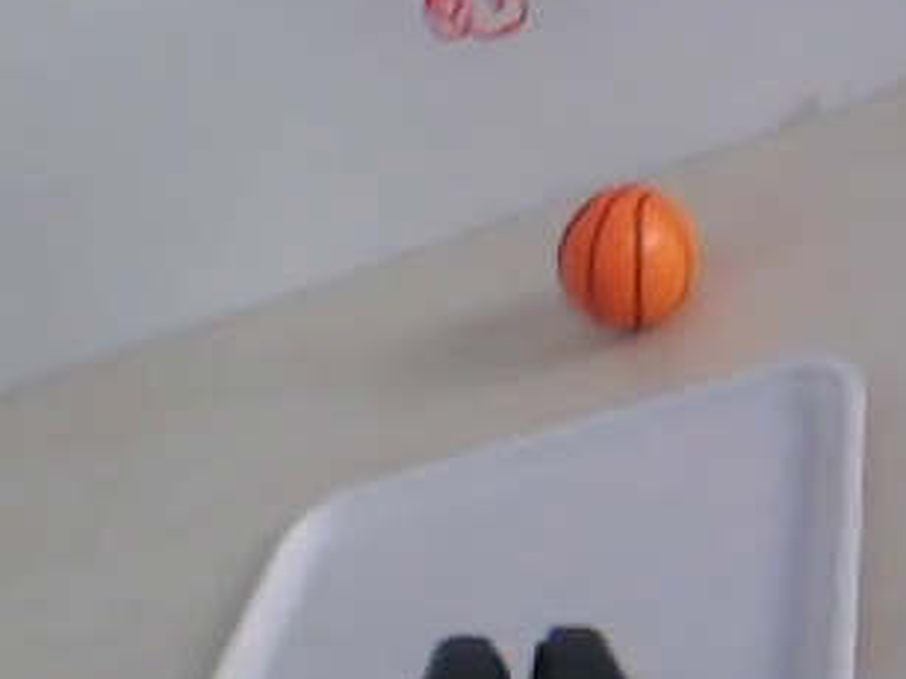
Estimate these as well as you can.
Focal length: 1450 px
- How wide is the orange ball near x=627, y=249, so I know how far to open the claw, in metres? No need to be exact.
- It's about 0.05 metres across.
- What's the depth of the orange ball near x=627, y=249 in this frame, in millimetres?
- The depth is 584 millimetres.
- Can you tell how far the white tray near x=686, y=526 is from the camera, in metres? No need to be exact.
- It's 0.50 metres away.
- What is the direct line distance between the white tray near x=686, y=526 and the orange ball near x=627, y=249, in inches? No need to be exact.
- roughly 5 inches
